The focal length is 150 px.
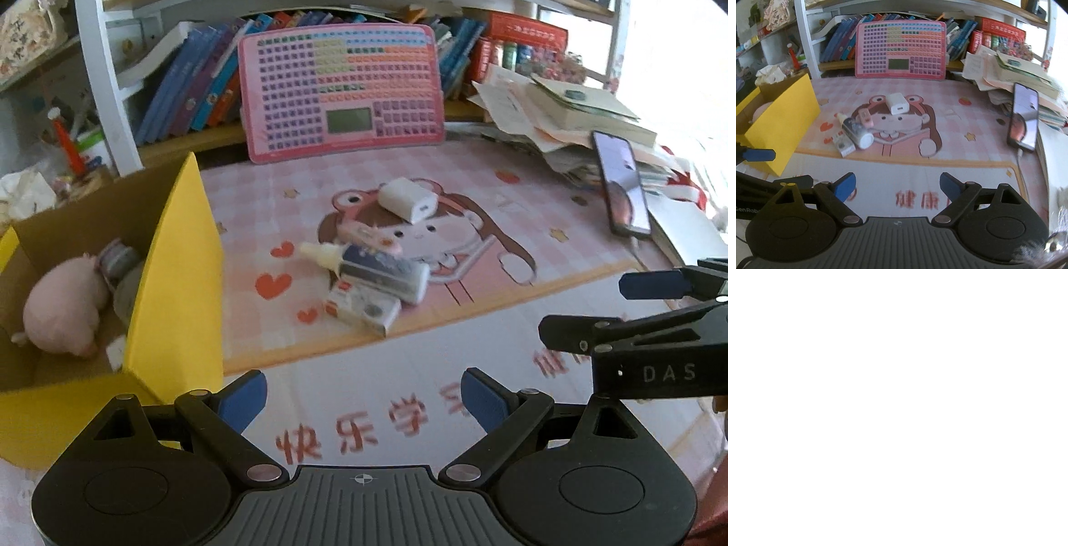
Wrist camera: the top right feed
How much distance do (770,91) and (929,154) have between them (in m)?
0.477

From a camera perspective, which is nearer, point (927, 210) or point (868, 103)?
point (927, 210)

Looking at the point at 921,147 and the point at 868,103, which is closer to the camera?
the point at 921,147

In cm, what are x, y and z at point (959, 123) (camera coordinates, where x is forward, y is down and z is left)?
(32.8, -3.3, -14.2)

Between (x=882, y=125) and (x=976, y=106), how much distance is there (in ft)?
0.844

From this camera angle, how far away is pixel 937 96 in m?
0.411

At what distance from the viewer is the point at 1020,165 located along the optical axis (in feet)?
0.766

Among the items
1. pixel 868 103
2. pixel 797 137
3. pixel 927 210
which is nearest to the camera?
pixel 927 210

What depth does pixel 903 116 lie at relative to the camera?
35.2 cm

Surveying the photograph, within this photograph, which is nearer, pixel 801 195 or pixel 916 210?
pixel 801 195

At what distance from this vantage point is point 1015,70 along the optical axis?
0.934 feet

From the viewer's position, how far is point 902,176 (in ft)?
0.800

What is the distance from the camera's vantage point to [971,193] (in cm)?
7.6

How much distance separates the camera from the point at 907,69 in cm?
48.7

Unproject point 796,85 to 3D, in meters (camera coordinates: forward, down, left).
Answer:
(0.277, -0.114, 0.217)

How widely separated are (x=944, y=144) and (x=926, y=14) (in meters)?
0.503

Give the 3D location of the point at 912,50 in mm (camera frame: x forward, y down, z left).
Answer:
(460, -292, -55)

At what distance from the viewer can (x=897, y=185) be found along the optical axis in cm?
23.3

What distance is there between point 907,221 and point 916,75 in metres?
0.501

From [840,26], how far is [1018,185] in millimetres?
762

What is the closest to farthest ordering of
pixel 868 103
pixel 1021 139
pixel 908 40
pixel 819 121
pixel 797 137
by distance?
pixel 1021 139 → pixel 797 137 → pixel 819 121 → pixel 868 103 → pixel 908 40

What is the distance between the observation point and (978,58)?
16.28 inches

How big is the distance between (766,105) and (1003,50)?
0.808 m
